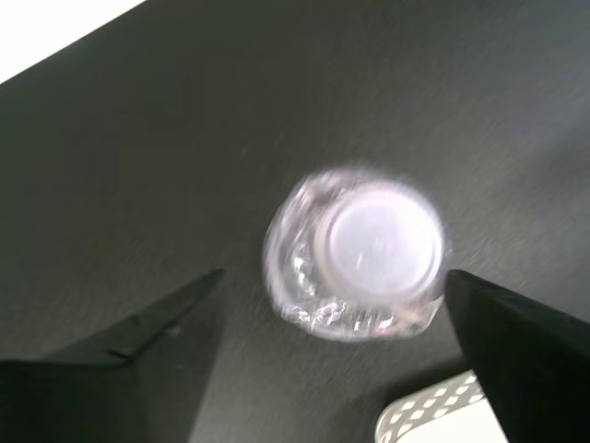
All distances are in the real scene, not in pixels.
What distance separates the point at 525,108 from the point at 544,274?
0.13 metres

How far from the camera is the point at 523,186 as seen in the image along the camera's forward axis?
0.912ft

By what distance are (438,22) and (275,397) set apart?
323 mm

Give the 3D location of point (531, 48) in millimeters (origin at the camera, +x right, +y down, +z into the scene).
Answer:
(189, -145, 296)

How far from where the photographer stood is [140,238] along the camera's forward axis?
26.7cm

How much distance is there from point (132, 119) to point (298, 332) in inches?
8.20

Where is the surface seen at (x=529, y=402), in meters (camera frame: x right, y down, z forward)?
(0.045, 0.036, 0.071)

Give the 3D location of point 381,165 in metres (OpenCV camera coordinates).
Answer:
(0.060, -0.044, 0.279)

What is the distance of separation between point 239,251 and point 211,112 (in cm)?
11.3

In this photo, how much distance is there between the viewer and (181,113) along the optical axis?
0.28m

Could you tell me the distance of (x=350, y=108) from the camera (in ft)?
0.94

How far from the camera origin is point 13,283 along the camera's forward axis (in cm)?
26.0

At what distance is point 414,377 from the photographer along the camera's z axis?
0.26 meters

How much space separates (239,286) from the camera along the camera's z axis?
0.26 metres

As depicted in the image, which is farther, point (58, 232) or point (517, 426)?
point (58, 232)

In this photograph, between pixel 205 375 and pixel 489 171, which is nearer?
pixel 205 375

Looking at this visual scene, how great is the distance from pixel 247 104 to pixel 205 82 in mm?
39

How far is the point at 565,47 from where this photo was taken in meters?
0.30

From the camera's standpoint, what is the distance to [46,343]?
10.00 inches

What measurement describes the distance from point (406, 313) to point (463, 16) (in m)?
0.25
